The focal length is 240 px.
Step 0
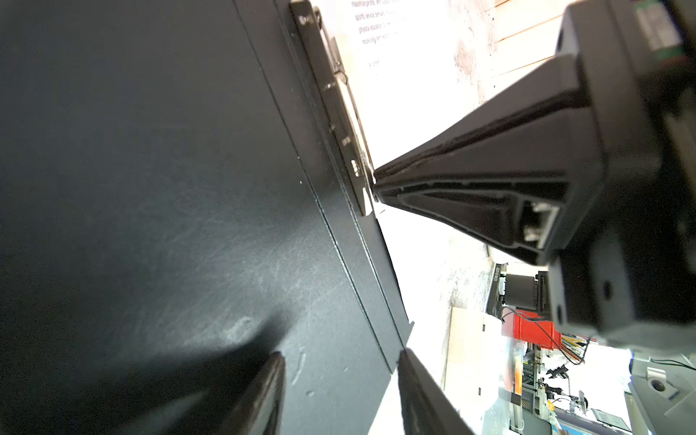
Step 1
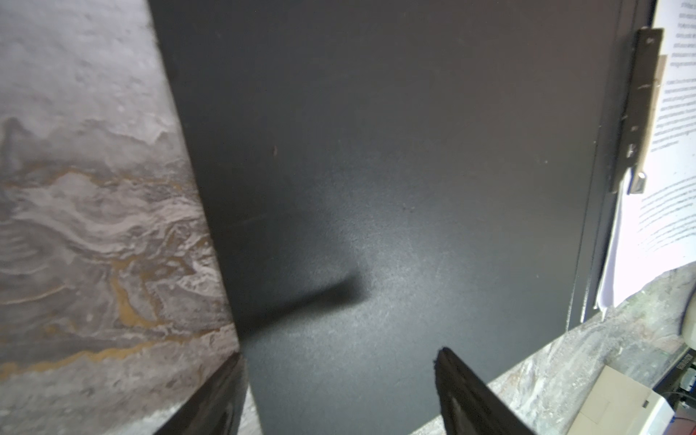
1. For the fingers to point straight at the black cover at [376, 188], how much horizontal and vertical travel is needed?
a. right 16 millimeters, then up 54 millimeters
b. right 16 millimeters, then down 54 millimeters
a
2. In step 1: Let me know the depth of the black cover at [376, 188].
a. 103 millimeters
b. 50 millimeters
a
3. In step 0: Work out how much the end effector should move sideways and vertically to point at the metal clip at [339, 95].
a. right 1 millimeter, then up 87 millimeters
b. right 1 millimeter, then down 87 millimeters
a
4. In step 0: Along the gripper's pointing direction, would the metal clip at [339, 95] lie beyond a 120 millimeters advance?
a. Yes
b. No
b
